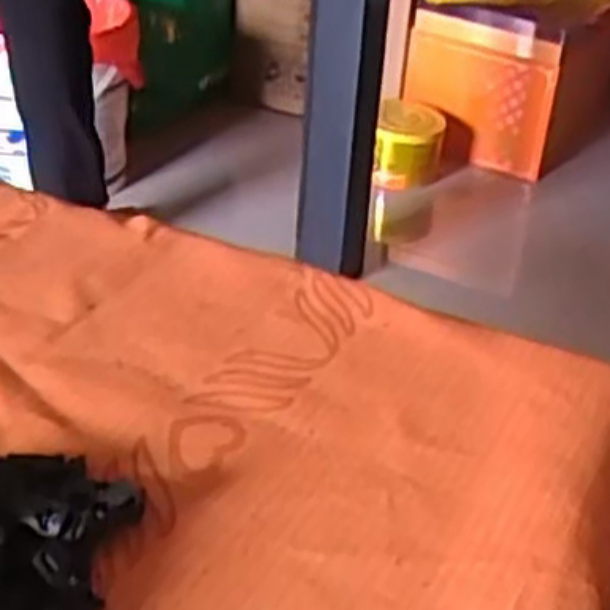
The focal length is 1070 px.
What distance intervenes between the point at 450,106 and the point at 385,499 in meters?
1.474

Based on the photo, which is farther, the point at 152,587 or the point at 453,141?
the point at 453,141

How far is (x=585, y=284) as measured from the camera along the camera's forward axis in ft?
6.326

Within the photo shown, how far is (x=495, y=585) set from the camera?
0.355 metres

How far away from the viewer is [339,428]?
1.385ft

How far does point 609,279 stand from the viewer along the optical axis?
1956mm

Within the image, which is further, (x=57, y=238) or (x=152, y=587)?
(x=57, y=238)

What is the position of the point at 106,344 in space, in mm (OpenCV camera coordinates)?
(-85, 17, 465)

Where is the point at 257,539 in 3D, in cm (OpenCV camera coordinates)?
(-1.6, 8.1, 36.9)

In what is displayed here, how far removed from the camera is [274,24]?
6.176ft

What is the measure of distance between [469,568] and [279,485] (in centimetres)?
7.6

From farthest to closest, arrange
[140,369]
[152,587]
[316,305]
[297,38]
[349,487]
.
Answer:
1. [297,38]
2. [316,305]
3. [140,369]
4. [349,487]
5. [152,587]

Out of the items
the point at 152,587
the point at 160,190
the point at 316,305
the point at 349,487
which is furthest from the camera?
the point at 160,190

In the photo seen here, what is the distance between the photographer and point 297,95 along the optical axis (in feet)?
6.404

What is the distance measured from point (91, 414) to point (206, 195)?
4.395 feet

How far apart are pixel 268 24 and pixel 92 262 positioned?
145.2 cm

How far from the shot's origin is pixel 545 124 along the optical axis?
1.795 m

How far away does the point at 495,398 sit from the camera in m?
0.444

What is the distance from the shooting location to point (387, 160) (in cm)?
168.6

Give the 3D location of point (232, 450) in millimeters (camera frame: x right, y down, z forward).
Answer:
(-28, 56, 409)

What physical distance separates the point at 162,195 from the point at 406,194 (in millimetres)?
388

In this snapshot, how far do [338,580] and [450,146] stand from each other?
1.488m

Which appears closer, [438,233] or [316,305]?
[316,305]
